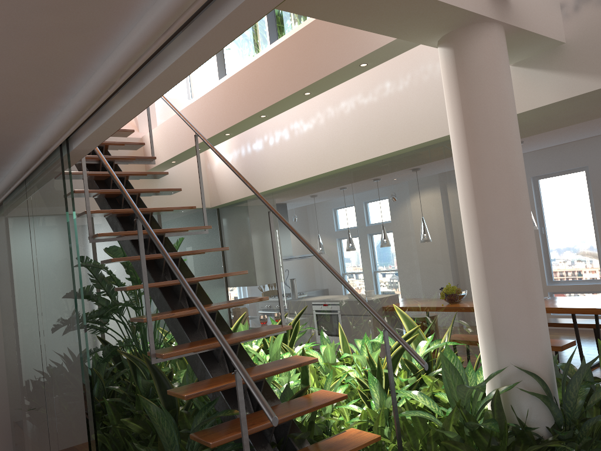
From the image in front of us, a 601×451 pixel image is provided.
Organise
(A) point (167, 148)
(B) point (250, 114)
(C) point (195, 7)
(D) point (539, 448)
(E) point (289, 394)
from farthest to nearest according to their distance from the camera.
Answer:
(A) point (167, 148) → (B) point (250, 114) → (E) point (289, 394) → (D) point (539, 448) → (C) point (195, 7)

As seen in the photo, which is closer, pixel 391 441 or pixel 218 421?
pixel 391 441

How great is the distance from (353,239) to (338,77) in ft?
5.23

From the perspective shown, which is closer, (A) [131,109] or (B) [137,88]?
(B) [137,88]

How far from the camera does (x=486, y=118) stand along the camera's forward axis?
2.48 m

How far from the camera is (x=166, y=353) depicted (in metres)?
2.49

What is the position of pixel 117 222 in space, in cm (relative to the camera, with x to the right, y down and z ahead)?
(-126, -2, 357)

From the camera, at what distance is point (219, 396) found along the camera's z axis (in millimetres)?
2535

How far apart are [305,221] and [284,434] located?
2.84 metres

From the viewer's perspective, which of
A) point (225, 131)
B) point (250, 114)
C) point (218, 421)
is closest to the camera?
point (218, 421)

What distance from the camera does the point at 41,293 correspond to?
3277 millimetres

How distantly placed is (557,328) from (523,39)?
6260mm

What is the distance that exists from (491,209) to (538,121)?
1372mm

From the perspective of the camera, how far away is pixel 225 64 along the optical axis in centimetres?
711

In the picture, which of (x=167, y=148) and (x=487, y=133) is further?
(x=167, y=148)

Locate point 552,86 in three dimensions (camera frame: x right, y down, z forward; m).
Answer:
(1.46, -0.80, 3.01)

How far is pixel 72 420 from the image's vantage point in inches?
113

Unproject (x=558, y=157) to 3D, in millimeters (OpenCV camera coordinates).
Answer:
(3807, -1009, 7682)

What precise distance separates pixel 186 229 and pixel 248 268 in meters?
2.54

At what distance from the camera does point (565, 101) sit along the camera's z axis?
119 inches

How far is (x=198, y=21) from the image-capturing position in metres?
1.61

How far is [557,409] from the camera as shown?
2345mm

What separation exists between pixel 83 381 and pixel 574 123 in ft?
11.8
